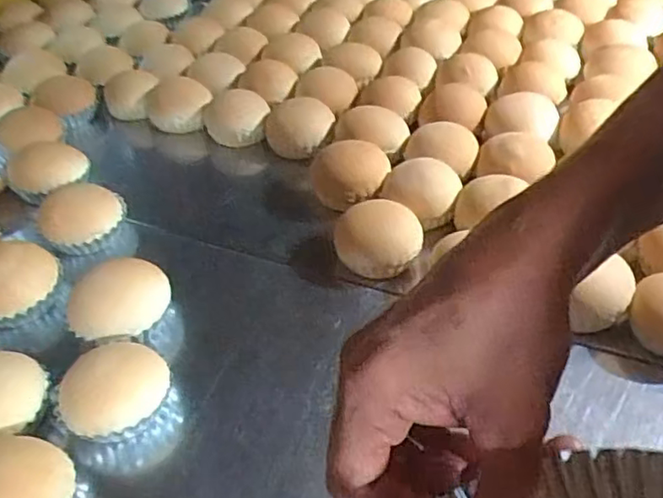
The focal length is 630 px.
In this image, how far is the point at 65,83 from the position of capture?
888 millimetres

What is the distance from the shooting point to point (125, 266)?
0.611 metres

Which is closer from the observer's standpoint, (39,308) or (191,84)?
(39,308)

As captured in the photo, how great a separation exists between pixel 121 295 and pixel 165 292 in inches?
1.66

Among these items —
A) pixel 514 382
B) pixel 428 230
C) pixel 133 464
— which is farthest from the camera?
pixel 428 230

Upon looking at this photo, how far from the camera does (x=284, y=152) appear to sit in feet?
2.685

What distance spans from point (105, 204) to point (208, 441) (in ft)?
0.995

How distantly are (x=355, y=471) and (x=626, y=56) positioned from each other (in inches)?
34.45

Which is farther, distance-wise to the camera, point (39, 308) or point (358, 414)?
point (39, 308)

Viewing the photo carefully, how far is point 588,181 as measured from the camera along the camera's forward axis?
254 mm

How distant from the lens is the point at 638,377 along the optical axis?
1.889 ft

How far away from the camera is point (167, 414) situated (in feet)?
1.873

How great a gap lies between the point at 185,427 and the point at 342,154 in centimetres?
34.2

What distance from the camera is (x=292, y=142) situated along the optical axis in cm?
80.6

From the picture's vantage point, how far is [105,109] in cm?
88.4

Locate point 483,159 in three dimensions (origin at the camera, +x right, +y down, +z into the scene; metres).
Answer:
(0.182, -0.106, 0.753)

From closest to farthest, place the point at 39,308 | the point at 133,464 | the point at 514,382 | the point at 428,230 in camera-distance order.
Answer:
the point at 514,382 → the point at 133,464 → the point at 39,308 → the point at 428,230

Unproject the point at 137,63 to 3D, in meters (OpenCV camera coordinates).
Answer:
(-0.293, -0.281, 0.955)

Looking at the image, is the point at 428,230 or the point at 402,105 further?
the point at 402,105

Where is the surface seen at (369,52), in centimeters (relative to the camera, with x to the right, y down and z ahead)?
(5.5, -29.0, 93.1)

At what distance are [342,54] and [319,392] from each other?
0.544 m

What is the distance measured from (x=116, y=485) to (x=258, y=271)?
24.8cm

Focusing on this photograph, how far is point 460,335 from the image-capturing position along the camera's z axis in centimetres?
22.8
